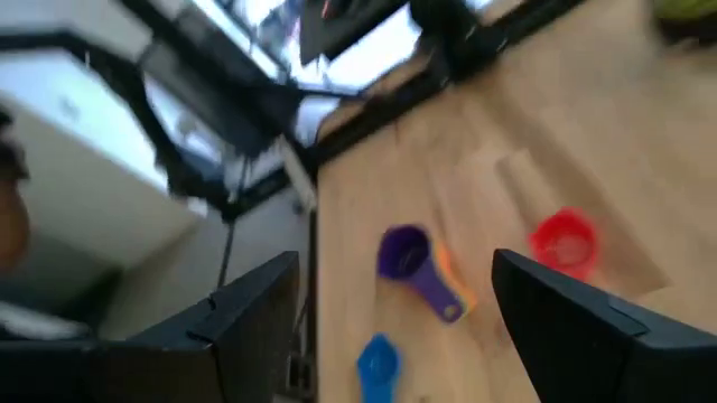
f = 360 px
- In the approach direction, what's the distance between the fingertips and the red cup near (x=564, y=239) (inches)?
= 9.6
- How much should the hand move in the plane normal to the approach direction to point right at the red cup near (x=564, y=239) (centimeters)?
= right 19.5; down 11.1
